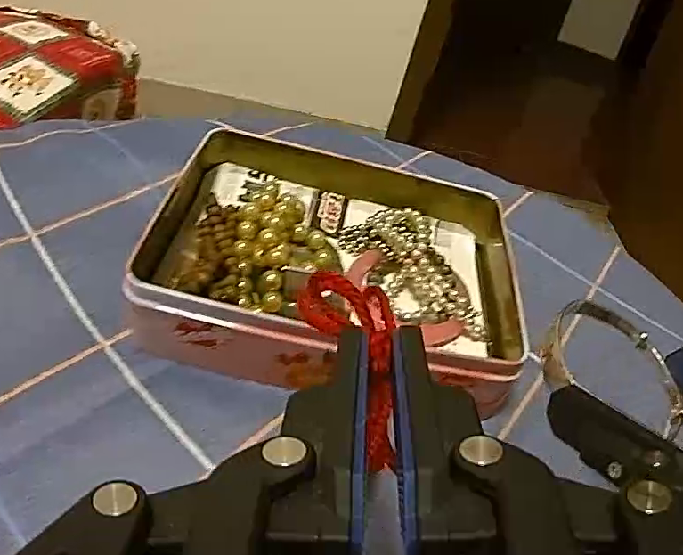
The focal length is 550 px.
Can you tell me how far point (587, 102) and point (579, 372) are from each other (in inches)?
102.47

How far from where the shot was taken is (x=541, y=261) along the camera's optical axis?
0.378m

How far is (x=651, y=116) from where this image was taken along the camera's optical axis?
1475mm

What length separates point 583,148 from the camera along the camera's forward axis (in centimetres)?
200.9

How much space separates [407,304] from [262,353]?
105 millimetres

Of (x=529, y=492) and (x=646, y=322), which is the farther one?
(x=646, y=322)

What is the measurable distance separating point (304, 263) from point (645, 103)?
1.664m

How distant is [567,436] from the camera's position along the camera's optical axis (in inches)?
6.09

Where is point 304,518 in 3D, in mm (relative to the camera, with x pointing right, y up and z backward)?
(-5, -35, -73)

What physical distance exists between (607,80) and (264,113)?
232.5 centimetres

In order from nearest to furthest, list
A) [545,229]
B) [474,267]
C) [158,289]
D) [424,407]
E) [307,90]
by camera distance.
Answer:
[424,407], [158,289], [474,267], [545,229], [307,90]

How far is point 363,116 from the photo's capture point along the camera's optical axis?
149.8cm

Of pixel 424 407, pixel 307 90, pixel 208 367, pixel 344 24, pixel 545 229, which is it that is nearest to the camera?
pixel 424 407

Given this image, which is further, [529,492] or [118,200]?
[118,200]

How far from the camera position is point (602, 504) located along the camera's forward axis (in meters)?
0.071

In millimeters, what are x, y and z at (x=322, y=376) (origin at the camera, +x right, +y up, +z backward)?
(-9, -48, -260)

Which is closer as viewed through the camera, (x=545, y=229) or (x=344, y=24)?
(x=545, y=229)

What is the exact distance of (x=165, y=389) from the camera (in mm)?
252

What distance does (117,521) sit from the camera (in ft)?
0.213

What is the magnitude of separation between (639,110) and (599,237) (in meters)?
1.452

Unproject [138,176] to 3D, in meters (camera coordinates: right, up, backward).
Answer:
(-0.137, 0.064, -0.347)

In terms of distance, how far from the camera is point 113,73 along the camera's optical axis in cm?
52.3

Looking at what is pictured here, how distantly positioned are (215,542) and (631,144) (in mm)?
1869
